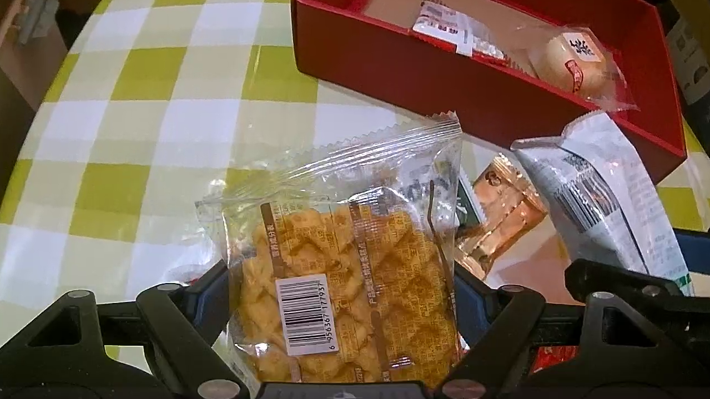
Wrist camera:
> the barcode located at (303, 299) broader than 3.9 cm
No.
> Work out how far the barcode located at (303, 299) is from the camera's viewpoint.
12.7 cm.
